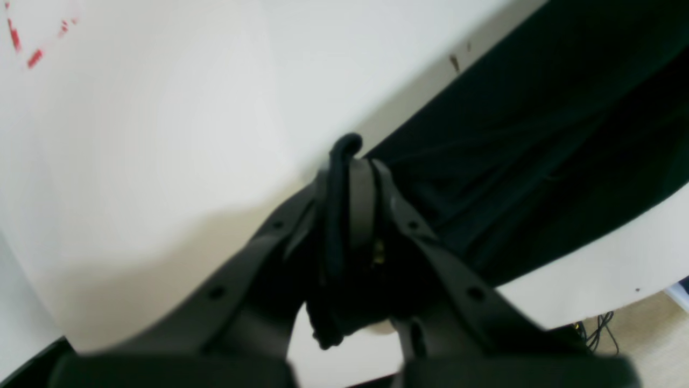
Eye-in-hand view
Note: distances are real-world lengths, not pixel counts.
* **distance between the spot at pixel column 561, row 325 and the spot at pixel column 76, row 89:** 41.1 centimeters
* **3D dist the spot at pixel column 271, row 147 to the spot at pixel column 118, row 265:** 20.0 centimeters
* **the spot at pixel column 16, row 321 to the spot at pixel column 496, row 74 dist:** 49.7 centimeters
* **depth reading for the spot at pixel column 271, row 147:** 21.1 centimeters
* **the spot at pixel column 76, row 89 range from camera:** 23.2 centimeters
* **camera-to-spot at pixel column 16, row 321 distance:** 30.4 centimeters
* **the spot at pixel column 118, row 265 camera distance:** 27.4 centimeters
